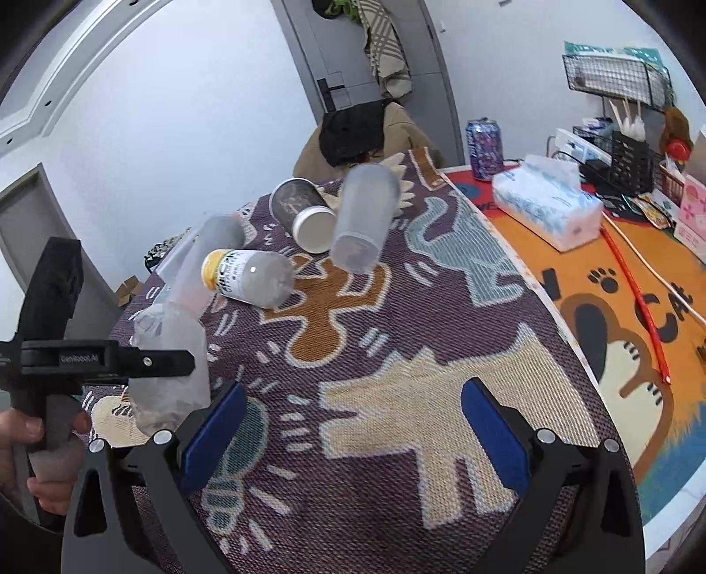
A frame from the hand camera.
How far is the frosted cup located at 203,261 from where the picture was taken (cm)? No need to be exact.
Approximately 35 cm
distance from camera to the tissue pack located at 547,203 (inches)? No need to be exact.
Approximately 9 in
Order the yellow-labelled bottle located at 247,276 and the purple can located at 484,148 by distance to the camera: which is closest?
The yellow-labelled bottle
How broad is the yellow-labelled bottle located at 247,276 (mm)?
Approximately 59 mm
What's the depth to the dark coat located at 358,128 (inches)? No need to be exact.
Approximately 33 in
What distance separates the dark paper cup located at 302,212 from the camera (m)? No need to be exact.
Approximately 0.33 m
